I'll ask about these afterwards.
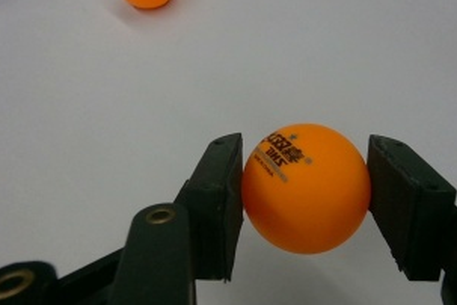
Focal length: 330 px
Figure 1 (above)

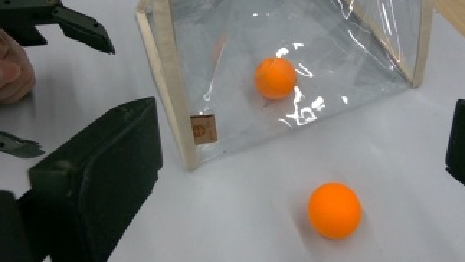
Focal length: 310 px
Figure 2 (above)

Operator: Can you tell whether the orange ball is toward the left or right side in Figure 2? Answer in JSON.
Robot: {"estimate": "right"}
